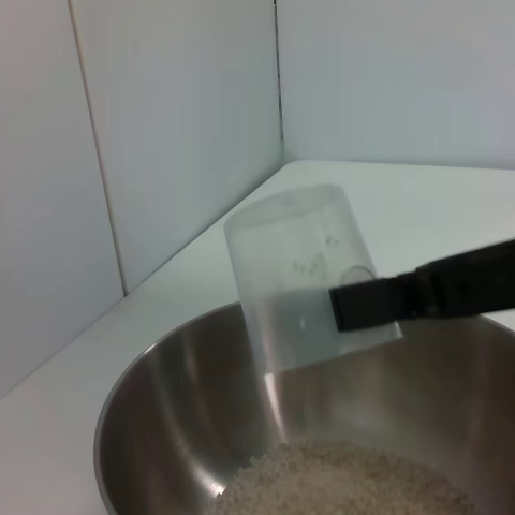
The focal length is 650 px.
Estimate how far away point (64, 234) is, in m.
0.520
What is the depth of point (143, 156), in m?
0.597
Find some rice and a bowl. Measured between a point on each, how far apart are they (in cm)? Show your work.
Rice: pixel (339, 483), depth ~ 37.0 cm
Bowl: pixel (179, 418), depth ~ 37.3 cm
Difference across the image ~ 9.7 cm
Depth difference = 37.3 - 37.0 = 0.3 cm
Total distance = sqrt(difference across the image**2 + depth difference**2) = sqrt(9.7**2 + 0.3**2) = 9.7 cm
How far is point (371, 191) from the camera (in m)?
0.763
